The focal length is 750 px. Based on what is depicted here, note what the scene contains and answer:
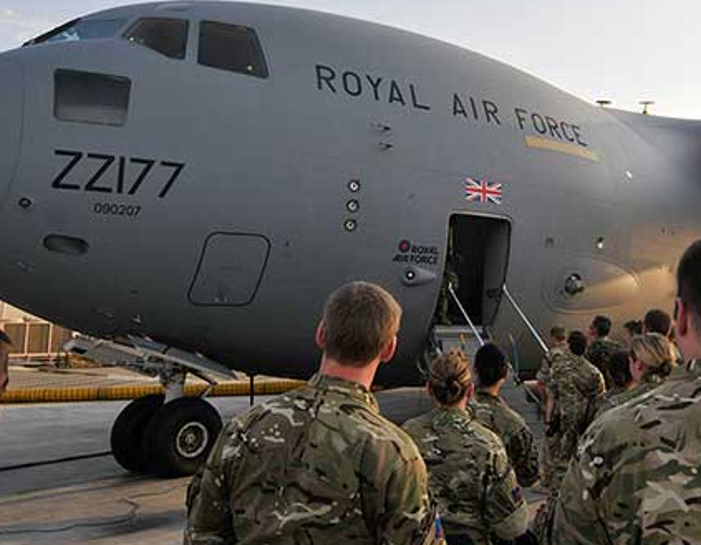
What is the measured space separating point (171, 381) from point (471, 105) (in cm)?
409

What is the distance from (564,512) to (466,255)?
6759mm

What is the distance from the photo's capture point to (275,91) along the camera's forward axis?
6.65 meters

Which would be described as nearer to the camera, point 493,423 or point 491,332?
point 493,423

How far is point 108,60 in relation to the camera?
6.18 metres

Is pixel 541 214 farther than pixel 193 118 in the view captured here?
Yes

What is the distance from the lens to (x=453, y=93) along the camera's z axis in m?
7.64

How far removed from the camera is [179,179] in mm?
6023

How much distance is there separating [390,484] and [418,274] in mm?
5229

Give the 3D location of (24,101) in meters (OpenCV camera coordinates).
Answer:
(-2.50, -1.30, 5.71)

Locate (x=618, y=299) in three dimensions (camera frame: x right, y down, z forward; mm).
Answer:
(3169, 315, 8810)

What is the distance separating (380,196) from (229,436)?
4886 mm

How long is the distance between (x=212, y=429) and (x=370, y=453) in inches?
214

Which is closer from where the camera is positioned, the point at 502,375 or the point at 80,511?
the point at 502,375

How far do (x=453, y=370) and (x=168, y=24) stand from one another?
4965 millimetres

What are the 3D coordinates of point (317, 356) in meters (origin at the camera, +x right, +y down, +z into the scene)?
(-0.32, 0.82, 7.22)

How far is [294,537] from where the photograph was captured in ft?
6.51

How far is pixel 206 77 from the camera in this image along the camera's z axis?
21.2 ft

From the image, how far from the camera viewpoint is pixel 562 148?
835 cm

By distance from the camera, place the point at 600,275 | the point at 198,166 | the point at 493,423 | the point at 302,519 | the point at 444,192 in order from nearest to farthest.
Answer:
the point at 302,519 → the point at 493,423 → the point at 198,166 → the point at 444,192 → the point at 600,275

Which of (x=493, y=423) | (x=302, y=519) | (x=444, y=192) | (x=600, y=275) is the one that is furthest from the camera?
(x=600, y=275)

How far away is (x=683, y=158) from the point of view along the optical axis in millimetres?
10080

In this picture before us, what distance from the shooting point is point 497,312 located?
7.83m
